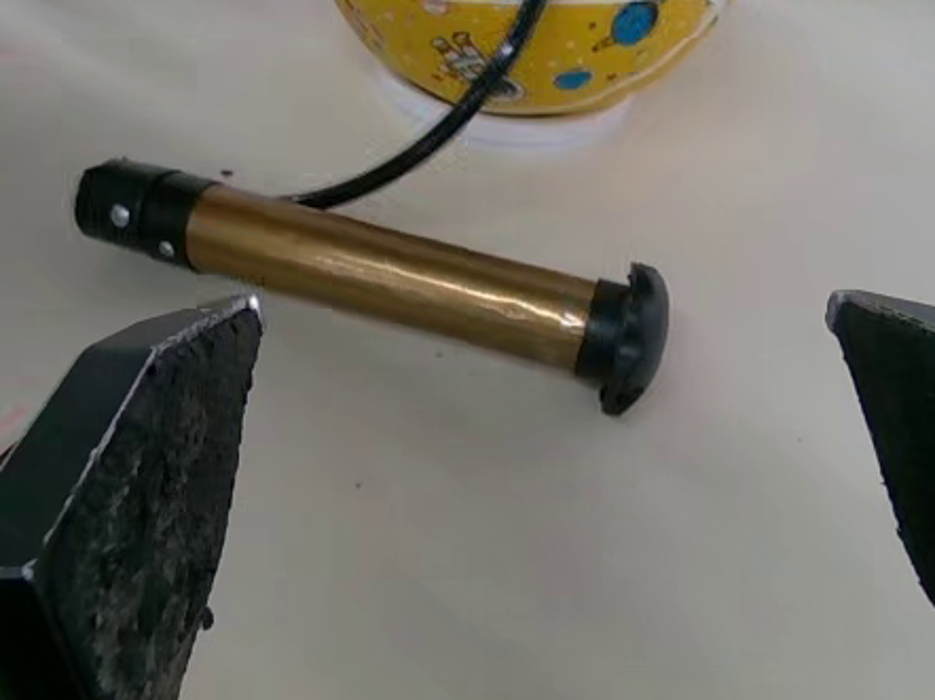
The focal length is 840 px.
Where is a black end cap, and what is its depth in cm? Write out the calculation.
Pixel: (629, 316)
Endpoints: (606, 414), (643, 266)
Apparent span = sqrt((643 - 606)^2 + (414 - 266)^2) = 153 px
Actual span ≈ 4.8 cm
Distance = focal length * actual span / apparent span = 840 * 4.8 / 153 = 26.4 cm
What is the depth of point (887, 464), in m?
0.091
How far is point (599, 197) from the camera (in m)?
0.319
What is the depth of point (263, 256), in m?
0.270
